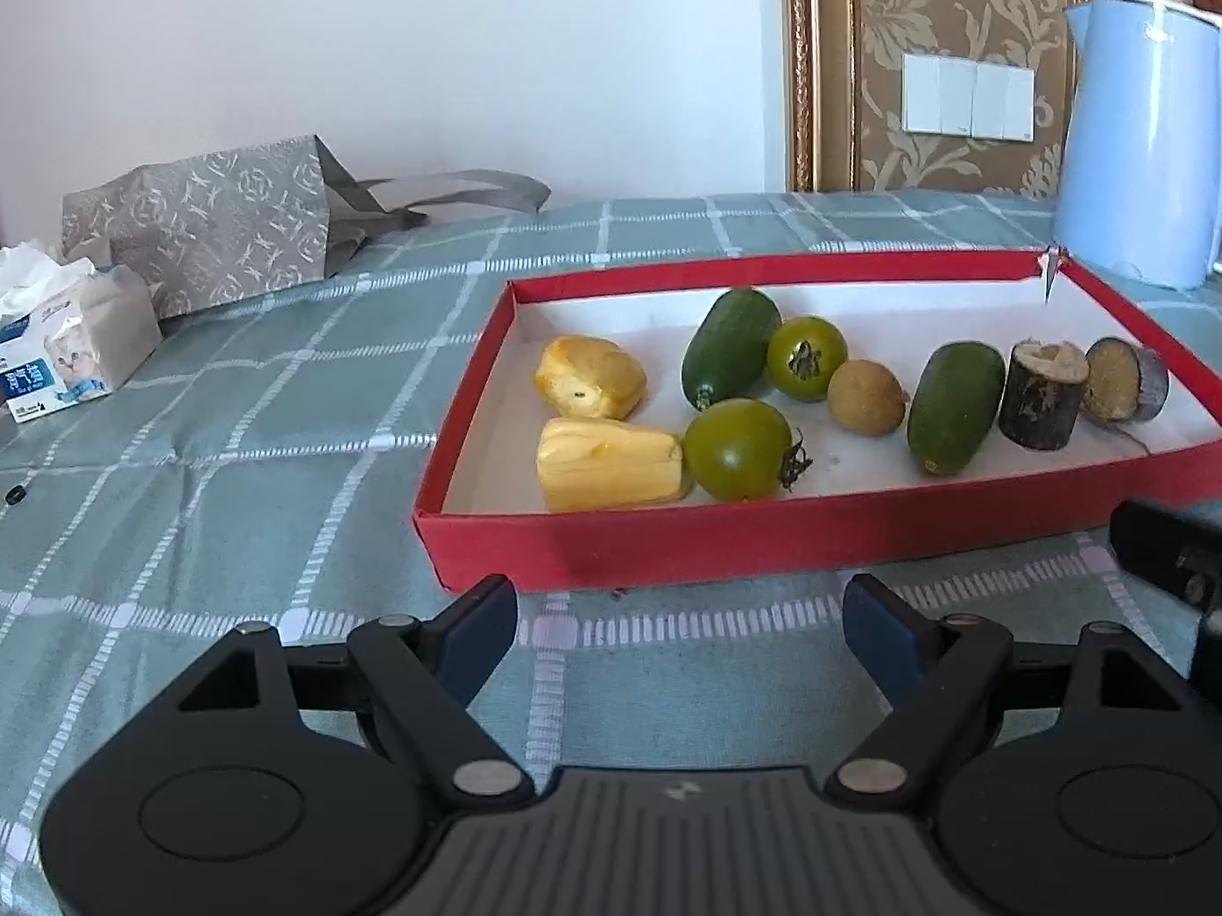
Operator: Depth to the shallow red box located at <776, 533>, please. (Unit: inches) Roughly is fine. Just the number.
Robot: 7
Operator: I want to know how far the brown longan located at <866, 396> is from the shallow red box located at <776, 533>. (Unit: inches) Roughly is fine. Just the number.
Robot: 3
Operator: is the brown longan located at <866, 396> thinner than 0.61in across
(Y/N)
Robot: N.
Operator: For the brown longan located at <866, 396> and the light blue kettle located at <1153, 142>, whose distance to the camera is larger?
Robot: light blue kettle
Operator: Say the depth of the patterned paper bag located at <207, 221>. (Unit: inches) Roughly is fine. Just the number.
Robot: 16
